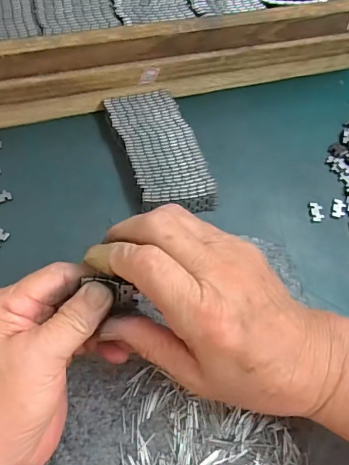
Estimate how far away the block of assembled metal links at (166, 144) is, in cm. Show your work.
Opposite edges: (147, 92), (194, 212)
Physical size ≈ 11.5 cm
Apparent size = √((194 - 147)² + (212 - 92)²) = 129 px
Focal length ≈ 420 px
Depth = focal length · physical size / apparent size = 420 · 11.5 / 129 = 37.4 cm
